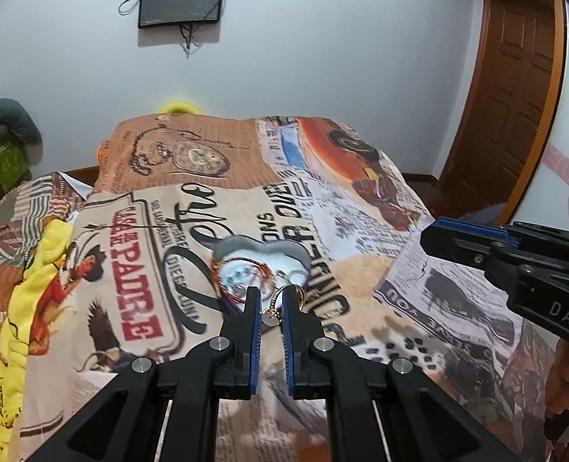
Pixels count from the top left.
the spot at pixel (277, 149)-the heart-shaped tray near (260, 254) closer to camera: The heart-shaped tray near (260, 254).
nearer the camera, the spot at pixel (80, 99) or the bed near (355, 279): The bed near (355, 279).
the spot at pixel (198, 274) range from camera: 0.26 m.
closer one (the spot at pixel (82, 107), the spot at pixel (68, 259)): The spot at pixel (68, 259).
the spot at pixel (210, 71) depth value: 1.07 m.
the spot at pixel (418, 110) distance from the bed near (355, 279): 1.86 m.
the spot at pixel (418, 110) distance from lens: 1.56 m.
